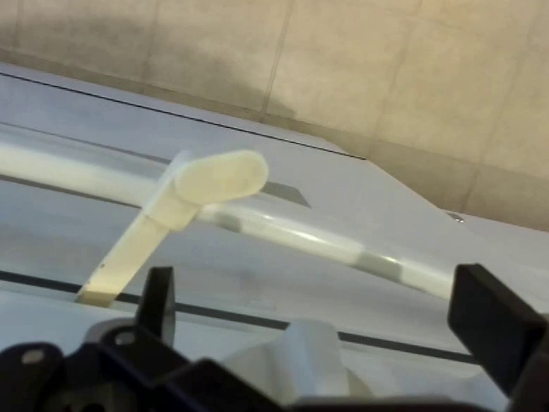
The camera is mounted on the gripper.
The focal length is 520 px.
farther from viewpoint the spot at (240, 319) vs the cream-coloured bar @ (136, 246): The spot at (240, 319)
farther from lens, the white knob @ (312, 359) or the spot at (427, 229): The spot at (427, 229)
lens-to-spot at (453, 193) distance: 110.2 centimetres
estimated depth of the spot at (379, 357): 20.5 centimetres
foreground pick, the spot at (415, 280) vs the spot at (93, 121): The spot at (415, 280)
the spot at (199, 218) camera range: 21.3 centimetres
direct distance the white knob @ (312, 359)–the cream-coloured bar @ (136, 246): 7.3 centimetres
